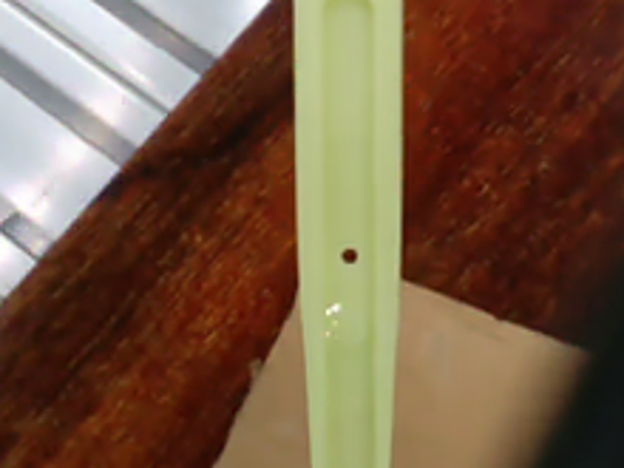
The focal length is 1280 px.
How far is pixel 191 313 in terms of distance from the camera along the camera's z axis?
38.9 cm

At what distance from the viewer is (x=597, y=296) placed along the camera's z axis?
1.209ft

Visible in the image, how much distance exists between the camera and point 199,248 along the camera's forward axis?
0.396 meters

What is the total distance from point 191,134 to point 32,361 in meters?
0.086

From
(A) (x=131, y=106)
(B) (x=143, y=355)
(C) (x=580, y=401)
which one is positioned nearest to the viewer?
(C) (x=580, y=401)

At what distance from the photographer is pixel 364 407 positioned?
168 millimetres

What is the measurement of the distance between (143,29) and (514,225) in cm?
14.3

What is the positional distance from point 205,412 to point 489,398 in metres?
0.083

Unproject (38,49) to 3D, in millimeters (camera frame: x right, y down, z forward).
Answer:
(-92, -62, 433)

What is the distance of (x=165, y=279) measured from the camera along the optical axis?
1.295 ft

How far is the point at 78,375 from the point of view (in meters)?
0.389

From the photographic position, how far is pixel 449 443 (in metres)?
0.355

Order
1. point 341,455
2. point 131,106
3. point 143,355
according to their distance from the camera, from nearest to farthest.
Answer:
point 341,455 < point 143,355 < point 131,106

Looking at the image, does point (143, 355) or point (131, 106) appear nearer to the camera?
point (143, 355)

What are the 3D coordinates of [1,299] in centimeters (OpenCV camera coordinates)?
(-9.7, 2.0, 40.4)

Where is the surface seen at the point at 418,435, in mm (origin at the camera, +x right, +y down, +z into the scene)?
(30, 57, 359)

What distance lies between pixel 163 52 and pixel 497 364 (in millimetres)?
154

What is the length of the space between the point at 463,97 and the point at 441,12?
32mm

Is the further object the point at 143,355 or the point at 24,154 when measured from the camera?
the point at 24,154

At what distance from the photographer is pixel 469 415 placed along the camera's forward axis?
35.8 cm

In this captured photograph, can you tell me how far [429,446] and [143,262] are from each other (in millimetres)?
107

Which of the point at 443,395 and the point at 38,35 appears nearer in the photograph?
the point at 443,395

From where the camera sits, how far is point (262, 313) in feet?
1.264
